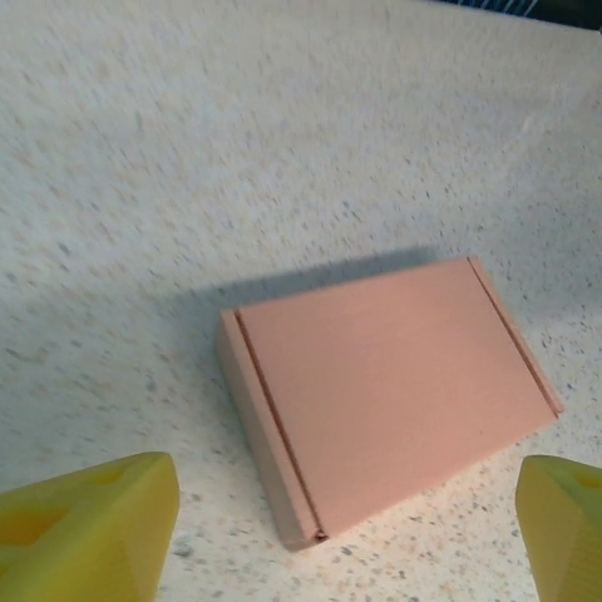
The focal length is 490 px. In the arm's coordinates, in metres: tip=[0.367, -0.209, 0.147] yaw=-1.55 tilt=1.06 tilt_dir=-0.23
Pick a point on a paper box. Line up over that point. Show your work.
Paper box: at (384, 393)
Spot straight below the gripper: (213, 539)
Offset right in the picture ≈ 0.060 m
Offset up in the picture ≈ 0.060 m
Picture right, in the arm's axes = (cos(yaw), sin(yaw)) = (cos(-1.55), sin(-1.55)) = (0.021, -1.000)
Picture up, in the arm's axes = (-sin(yaw), cos(yaw)) = (1.000, 0.021)
Move = offset right * picture right + offset up * picture up = 0.060 * (0.021, -1.000) + 0.060 * (1.000, 0.021) = (0.061, -0.059) m
Goal = tip + move = (0.367, -0.209) + (0.061, -0.059) = (0.428, -0.268) m
Distance to move = sqrt(0.061^2 + (-0.059)^2) = 0.085 m
Lined up to begin with (within 0.02 m)? 0.085 >= 0.02, so no
